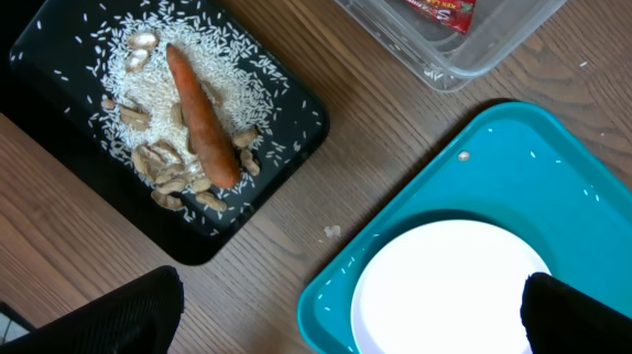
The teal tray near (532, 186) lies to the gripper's right.
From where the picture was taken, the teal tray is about thirty-two centimetres away.
